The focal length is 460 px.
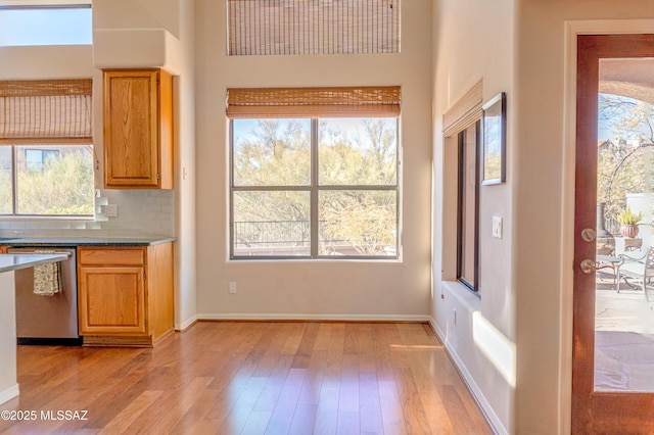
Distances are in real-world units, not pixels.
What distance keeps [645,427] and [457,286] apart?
166 centimetres

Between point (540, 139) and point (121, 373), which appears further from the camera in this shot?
point (121, 373)

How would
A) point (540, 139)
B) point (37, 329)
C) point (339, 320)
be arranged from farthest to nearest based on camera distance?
point (339, 320)
point (37, 329)
point (540, 139)

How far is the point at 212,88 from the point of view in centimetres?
467

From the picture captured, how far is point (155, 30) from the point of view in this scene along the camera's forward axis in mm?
3971

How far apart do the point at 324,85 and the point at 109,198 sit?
2370mm

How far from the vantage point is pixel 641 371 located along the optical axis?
224 centimetres

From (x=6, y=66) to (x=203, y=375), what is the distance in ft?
12.1

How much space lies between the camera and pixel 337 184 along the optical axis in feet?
15.6

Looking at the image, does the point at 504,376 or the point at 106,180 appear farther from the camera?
the point at 106,180

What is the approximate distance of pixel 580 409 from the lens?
7.28ft

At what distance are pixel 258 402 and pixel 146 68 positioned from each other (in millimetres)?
2962

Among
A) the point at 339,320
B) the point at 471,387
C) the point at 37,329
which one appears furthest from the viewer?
the point at 339,320

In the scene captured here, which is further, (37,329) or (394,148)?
(394,148)

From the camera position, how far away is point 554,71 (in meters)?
2.16

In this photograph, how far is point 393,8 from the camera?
4629 millimetres

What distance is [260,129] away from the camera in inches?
188

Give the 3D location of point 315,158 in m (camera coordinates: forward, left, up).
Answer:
(4.75, 0.12, 0.60)

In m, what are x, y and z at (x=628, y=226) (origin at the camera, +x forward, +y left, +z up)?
(2.21, -1.45, -0.04)

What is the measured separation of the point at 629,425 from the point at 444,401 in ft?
3.14

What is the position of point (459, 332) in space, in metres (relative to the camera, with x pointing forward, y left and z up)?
(3.36, -0.96, -0.84)

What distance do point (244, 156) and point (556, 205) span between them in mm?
3303

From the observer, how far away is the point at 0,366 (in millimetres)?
2758
